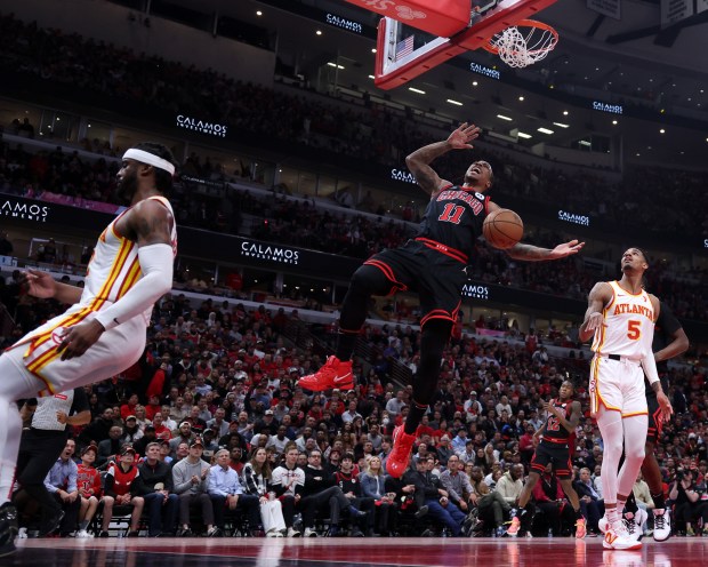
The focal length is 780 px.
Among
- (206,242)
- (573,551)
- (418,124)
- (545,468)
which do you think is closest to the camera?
(573,551)

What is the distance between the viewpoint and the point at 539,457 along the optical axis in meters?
12.4

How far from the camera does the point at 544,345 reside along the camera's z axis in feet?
98.9

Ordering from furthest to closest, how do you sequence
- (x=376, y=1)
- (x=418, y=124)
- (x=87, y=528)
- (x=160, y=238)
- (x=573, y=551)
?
1. (x=418, y=124)
2. (x=87, y=528)
3. (x=376, y=1)
4. (x=573, y=551)
5. (x=160, y=238)

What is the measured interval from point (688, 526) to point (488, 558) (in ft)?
42.4

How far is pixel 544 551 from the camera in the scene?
6.00 m

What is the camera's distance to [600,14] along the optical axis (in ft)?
122

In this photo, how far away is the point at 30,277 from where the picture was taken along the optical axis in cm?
420

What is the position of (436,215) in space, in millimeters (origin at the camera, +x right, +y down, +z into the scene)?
(680, -558, 6418)

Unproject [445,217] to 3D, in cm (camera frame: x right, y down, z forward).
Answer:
(75, -53, 634)

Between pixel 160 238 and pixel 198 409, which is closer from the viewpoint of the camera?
pixel 160 238

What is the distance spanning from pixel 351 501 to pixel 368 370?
1125 cm

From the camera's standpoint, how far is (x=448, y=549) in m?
6.26

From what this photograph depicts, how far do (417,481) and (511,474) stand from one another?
1.92 metres

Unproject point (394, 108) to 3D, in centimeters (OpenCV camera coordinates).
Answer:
(195, -843, 3759)

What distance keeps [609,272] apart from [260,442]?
1199 inches

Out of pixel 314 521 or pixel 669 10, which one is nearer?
pixel 314 521

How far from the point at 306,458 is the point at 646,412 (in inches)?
247

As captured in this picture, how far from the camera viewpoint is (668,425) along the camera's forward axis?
880 inches

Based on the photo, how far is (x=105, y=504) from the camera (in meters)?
9.85

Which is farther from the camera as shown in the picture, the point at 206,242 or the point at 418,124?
the point at 418,124

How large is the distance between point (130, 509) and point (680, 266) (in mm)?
36274

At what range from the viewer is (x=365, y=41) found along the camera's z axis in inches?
1368
